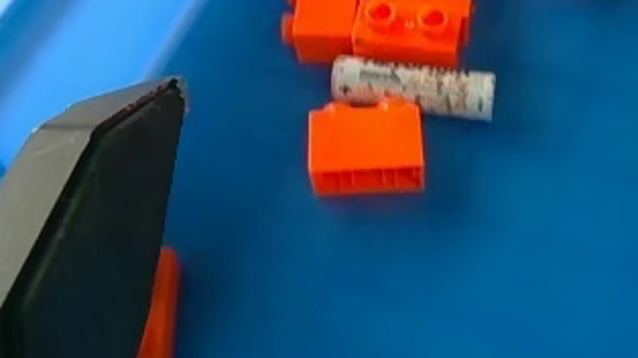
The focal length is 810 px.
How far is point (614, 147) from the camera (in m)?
0.219
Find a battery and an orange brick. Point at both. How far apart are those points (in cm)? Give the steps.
Battery: pixel (358, 82), depth ≈ 21.8 cm
Orange brick: pixel (362, 149), depth ≈ 20.5 cm
Offset in the image plane ≈ 1.7 cm
Depth offset = 21.8 − 20.5 = 1.3 cm
Distance = √(offset in the image plane² + depth offset²) = √(1.7² + 1.3²) = 2.1 cm
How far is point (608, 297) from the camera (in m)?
0.197
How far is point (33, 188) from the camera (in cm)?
7.0
